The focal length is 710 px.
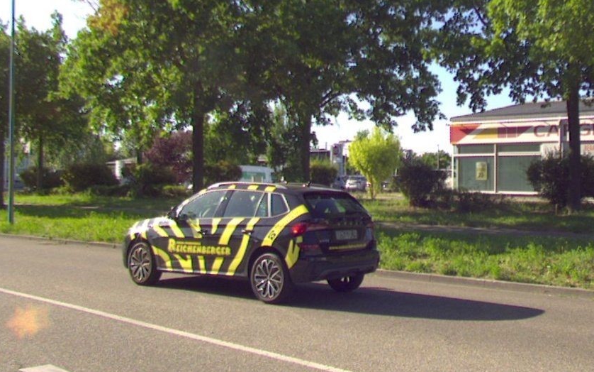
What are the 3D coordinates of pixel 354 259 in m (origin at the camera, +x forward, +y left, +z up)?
(8.24, -0.68, -0.83)

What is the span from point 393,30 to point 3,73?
590 inches

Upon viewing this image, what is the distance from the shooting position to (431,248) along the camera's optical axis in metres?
8.95

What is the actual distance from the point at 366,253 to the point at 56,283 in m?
5.45

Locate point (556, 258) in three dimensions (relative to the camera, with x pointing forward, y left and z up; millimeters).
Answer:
(11578, -4393, -1200)

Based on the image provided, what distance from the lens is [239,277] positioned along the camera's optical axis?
948 centimetres

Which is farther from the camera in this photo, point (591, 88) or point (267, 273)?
point (591, 88)

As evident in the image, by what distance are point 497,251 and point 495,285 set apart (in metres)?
2.23

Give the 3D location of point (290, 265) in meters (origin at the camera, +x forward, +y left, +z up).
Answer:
(8.87, 0.05, -0.96)

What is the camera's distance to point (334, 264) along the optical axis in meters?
8.44

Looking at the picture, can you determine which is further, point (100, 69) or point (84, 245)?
point (100, 69)

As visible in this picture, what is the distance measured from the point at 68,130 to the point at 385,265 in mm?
45161

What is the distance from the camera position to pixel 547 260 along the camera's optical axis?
1145 cm

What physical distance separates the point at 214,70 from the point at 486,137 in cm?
2238

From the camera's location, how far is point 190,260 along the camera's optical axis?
10132mm

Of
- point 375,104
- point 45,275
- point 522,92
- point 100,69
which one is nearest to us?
point 45,275

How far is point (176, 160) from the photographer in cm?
6351

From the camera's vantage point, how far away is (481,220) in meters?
21.2

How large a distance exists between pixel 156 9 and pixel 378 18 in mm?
9761

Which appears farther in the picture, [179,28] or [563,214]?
[563,214]

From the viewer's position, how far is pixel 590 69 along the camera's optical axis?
56.1ft

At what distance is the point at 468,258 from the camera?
40.2 ft

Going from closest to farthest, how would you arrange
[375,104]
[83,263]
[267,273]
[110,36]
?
[267,273]
[83,263]
[110,36]
[375,104]
